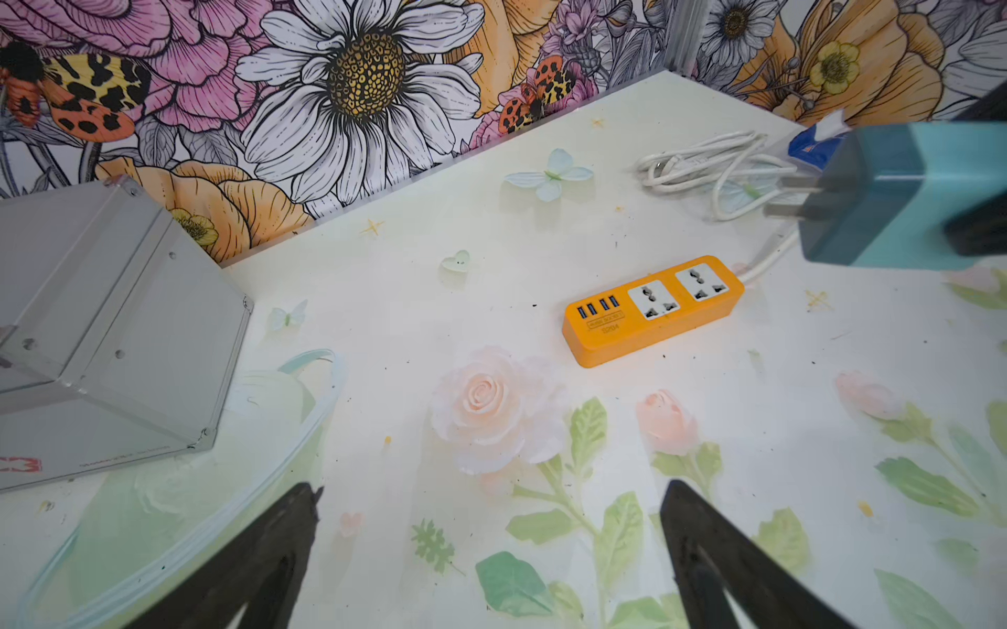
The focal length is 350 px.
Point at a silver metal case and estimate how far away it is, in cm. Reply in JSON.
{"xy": [109, 338], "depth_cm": 24.4}
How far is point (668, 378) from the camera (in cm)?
30.9
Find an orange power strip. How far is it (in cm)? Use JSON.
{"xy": [654, 311], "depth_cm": 31.5}
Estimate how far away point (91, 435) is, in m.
0.259
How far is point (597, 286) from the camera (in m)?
0.377
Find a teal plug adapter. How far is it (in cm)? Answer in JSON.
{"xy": [893, 201], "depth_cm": 10.4}
